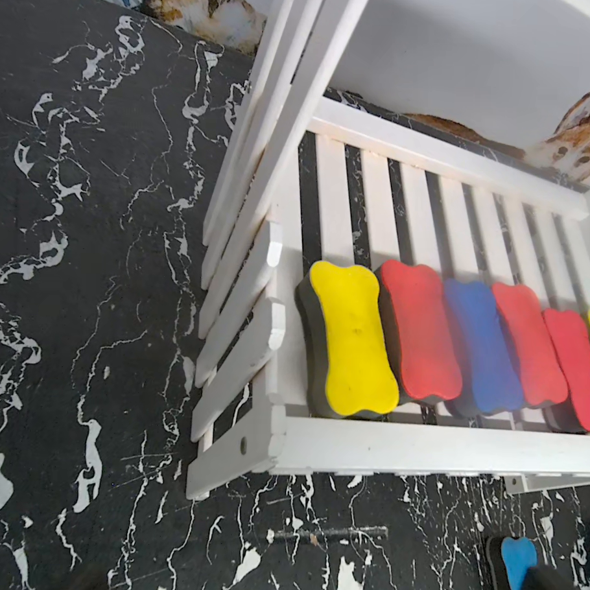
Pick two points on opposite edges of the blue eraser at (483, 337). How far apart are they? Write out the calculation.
Real size ≈ 7.1 cm
Endpoints: (481, 283), (488, 414)
Size in the image = √((488 − 481)² + (414 − 283)²) = 131 px
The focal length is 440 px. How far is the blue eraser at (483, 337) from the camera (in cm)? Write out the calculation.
Distance from the camera = focal length × real size / size in the image = 440 × 7.1 / 131 = 23.8 cm
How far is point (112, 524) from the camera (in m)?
0.265
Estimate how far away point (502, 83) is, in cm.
53.5
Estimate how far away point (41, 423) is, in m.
0.269
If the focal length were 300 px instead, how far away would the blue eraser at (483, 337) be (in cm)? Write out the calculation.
Distance from the camera = focal length × real size / size in the image = 300 × 7.1 / 131 = 16.3 cm
